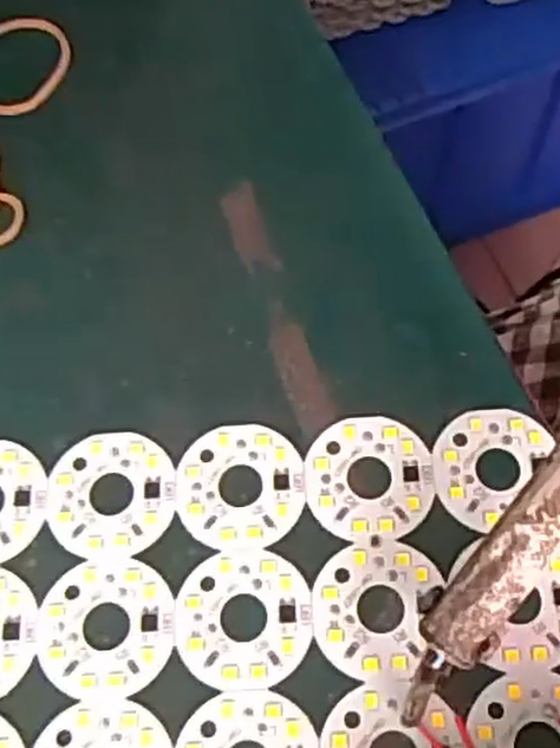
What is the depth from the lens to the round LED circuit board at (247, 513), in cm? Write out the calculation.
Edges: (176, 489), (304, 489)
True size across the line of sight ≈ 3.0 cm
Size in the image = 304 - 176 = 128 px
Focal length ≈ 870 px
Depth = focal length * true size / size in the image = 870 * 3.0 / 128 = 20.4 cm
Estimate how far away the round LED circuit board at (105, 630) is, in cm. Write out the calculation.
Edges: (107, 560), (107, 699)
True size across the line of sight ≈ 3.1 cm
Size in the image = 699 - 560 = 139 px
Depth = focal length * true size / size in the image = 870 * 3.1 / 139 = 19.4 cm
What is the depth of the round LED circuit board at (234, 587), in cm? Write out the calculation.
Edges: (243, 550), (243, 690)
True size across the line of sight ≈ 3.1 cm
Size in the image = 690 - 550 = 140 px
Depth = focal length * true size / size in the image = 870 * 3.1 / 140 = 19.3 cm
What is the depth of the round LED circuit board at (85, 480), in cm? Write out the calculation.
Edges: (47, 495), (175, 495)
True size across the line of sight ≈ 3.0 cm
Size in the image = 175 - 47 = 128 px
Depth = focal length * true size / size in the image = 870 * 3.0 / 128 = 20.4 cm
